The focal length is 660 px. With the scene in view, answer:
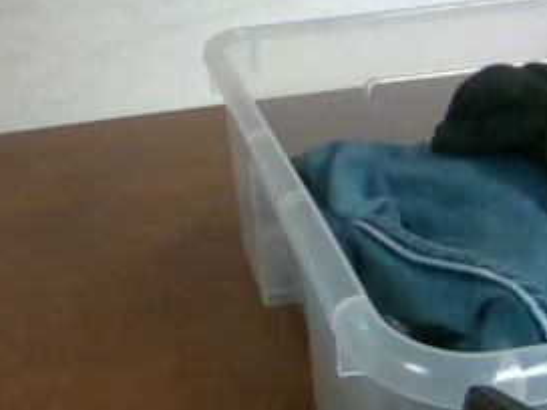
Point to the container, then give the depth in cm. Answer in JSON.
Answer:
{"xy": [354, 332], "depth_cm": 17.0}

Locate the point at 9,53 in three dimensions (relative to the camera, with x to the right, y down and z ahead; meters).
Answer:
(-0.237, -0.138, 0.555)

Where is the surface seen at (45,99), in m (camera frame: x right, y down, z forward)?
(-0.214, -0.100, 0.585)

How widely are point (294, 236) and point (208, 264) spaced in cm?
20.8

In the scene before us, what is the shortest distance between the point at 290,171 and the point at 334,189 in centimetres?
5.3

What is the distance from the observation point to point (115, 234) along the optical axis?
44.2 cm

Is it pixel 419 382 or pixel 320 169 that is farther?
pixel 320 169

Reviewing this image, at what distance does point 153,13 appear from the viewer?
572mm

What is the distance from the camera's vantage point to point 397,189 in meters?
0.292

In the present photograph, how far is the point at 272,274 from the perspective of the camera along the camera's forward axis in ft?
1.238

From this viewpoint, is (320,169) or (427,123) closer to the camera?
(320,169)

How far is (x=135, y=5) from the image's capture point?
1.848 feet

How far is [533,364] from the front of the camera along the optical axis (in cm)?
16.0

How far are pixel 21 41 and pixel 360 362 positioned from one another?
494 millimetres

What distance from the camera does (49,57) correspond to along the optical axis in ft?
1.859

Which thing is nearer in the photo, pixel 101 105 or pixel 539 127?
pixel 539 127

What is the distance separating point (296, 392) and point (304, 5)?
390 millimetres

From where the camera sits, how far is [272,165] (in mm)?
246
